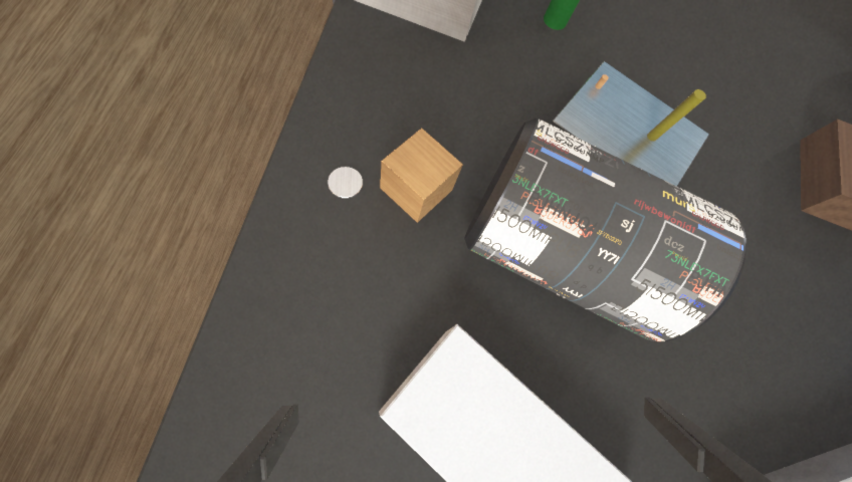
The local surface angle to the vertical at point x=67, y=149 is 0°.
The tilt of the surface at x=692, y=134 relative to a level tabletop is 0°.
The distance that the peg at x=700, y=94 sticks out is 3.9 centimetres.
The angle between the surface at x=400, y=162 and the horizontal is 0°.
